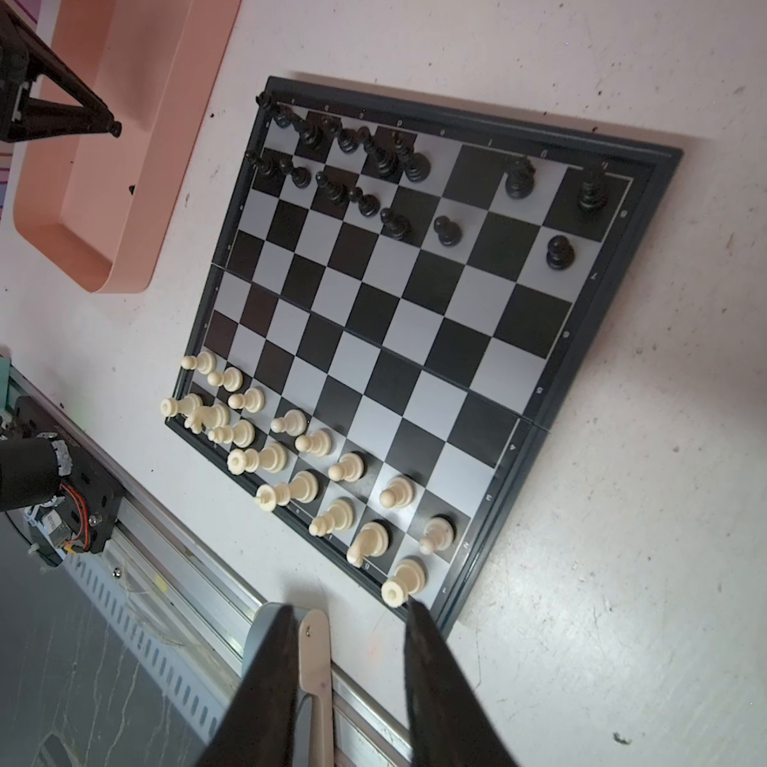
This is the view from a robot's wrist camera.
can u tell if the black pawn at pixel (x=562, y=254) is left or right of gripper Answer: right
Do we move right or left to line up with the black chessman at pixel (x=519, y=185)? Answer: right
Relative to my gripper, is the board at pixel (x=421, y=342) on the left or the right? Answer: right
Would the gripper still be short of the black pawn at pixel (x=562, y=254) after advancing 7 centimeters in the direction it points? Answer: yes
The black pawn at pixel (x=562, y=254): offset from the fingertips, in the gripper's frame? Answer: 10.2 centimeters right, then 4.8 centimeters up, then 13.8 centimeters forward
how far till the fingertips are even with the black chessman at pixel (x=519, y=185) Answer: 16.4 centimeters
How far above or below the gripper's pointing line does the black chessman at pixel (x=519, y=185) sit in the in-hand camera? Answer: 7.4 centimeters up
